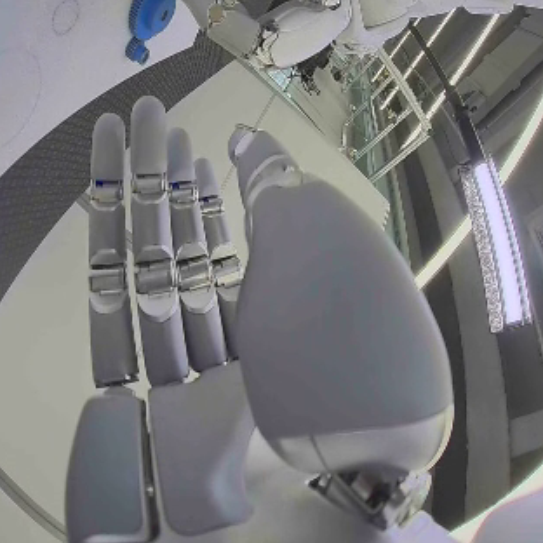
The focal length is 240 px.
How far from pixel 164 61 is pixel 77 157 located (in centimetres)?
16.0

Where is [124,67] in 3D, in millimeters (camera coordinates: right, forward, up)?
(-160, 180, 167)

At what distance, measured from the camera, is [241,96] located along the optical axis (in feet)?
2.931

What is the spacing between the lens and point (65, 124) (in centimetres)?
15.1

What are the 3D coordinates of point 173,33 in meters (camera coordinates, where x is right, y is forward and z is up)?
(-0.127, 0.216, 0.235)

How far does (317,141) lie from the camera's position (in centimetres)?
105.7

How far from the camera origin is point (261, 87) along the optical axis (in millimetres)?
931

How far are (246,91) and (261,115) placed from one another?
0.379ft

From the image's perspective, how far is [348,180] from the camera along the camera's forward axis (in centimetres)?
114.7

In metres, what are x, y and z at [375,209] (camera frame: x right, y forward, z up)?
(0.587, 1.236, 0.264)

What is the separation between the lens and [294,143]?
3.335 ft

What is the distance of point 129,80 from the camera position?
208 millimetres

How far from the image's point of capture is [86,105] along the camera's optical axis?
0.163 meters

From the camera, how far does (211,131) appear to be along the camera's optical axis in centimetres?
85.5

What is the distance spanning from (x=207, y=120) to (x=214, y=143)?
8.3 cm

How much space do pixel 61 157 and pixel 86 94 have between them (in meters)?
0.062

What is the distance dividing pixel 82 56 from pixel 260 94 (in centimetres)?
96.4

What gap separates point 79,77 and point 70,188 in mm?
136
